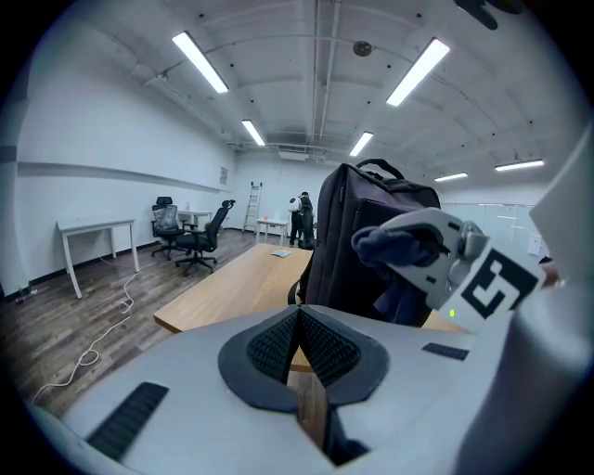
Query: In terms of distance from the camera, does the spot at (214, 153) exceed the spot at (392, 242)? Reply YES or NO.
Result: YES
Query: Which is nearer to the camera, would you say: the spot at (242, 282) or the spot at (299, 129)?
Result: the spot at (242, 282)
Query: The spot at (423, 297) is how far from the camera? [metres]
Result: 0.14 m
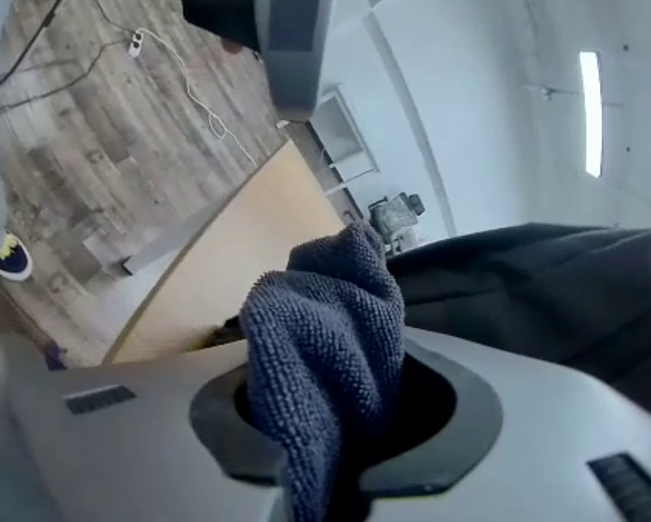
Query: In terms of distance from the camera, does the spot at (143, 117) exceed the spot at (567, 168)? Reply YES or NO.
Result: NO
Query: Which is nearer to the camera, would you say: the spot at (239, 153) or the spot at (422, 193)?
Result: the spot at (239, 153)
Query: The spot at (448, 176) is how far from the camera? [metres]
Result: 3.03 m
